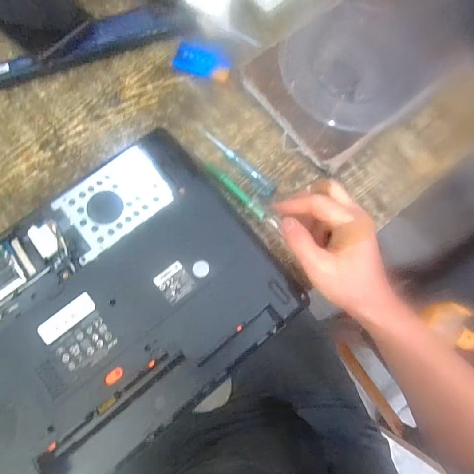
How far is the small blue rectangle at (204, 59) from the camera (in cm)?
39.3
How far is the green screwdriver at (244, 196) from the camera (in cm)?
35.0
